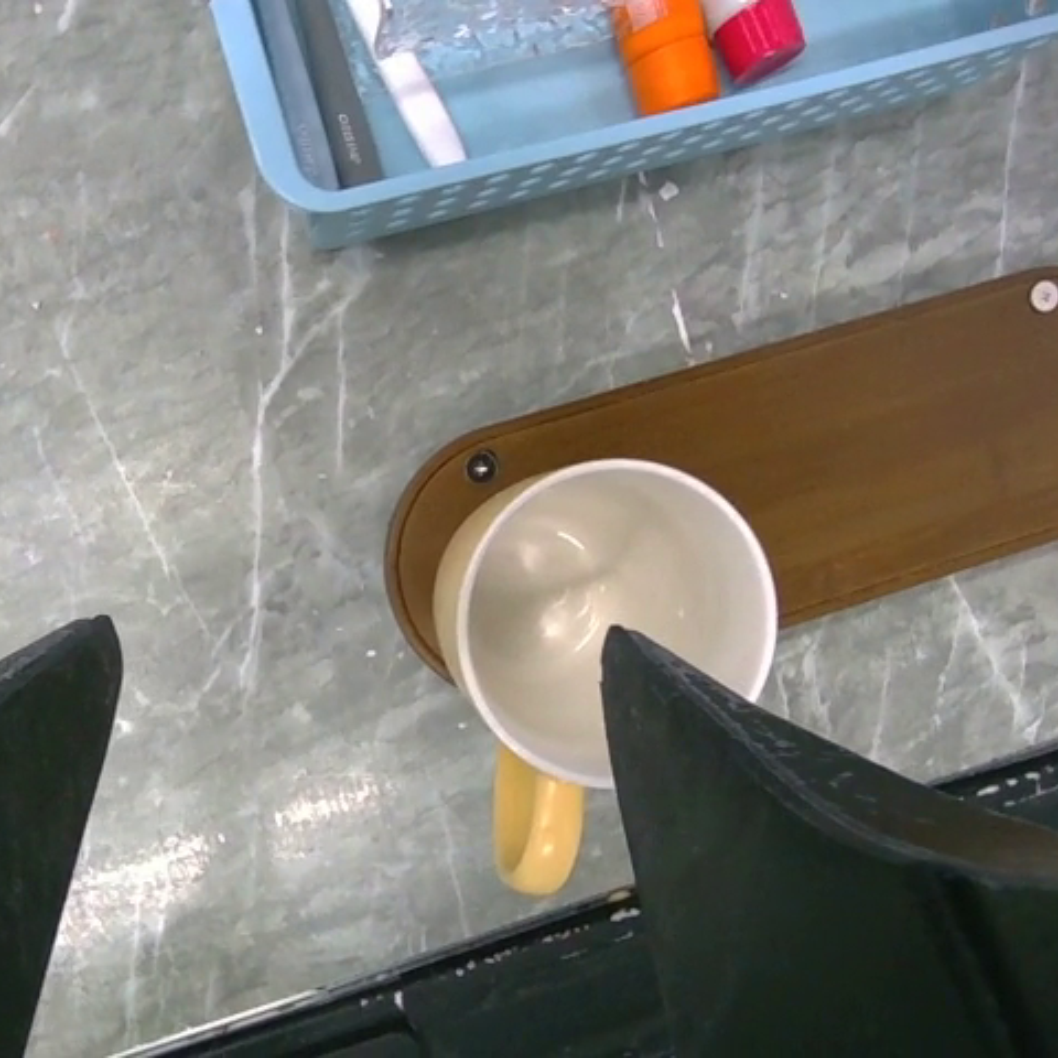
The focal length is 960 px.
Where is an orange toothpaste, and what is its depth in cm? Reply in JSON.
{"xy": [662, 71], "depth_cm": 33.5}
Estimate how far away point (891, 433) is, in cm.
34.7
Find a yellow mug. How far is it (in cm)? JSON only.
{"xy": [609, 541], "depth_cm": 31.1}
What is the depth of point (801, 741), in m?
0.097
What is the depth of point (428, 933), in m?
0.365
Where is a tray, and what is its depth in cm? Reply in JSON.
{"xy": [909, 439], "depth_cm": 34.8}
